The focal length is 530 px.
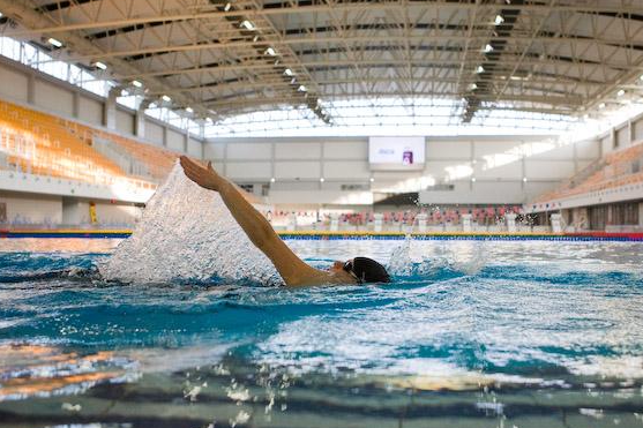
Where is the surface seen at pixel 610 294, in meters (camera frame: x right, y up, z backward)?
(2.41, -0.67, -4.21)

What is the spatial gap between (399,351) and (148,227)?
341 centimetres

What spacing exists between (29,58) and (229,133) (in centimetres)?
1753

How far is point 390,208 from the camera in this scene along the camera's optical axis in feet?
124

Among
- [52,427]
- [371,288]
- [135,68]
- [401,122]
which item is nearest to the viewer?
[52,427]

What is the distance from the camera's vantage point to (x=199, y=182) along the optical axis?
3726 millimetres

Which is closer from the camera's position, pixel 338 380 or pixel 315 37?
pixel 338 380

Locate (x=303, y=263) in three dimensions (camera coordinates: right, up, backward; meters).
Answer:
(-0.15, -0.43, -4.64)

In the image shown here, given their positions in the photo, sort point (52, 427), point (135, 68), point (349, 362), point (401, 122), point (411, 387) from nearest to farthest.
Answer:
point (52, 427), point (411, 387), point (349, 362), point (135, 68), point (401, 122)

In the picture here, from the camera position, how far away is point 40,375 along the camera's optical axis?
193 cm

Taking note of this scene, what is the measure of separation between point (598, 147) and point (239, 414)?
39774 millimetres

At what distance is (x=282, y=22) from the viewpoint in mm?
21888

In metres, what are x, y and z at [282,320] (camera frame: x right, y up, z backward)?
(-0.23, -0.63, -3.17)

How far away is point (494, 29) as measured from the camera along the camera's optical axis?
19.1m

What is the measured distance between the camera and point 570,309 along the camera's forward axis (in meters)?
3.42

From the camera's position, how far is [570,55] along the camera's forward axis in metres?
24.3

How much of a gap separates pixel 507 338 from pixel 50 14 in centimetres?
2175

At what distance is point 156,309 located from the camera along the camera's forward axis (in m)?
3.48

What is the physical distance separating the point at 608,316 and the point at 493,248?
954cm

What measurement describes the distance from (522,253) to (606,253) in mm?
1588

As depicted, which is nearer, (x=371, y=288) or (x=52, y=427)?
(x=52, y=427)

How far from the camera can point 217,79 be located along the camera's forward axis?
29.5 m
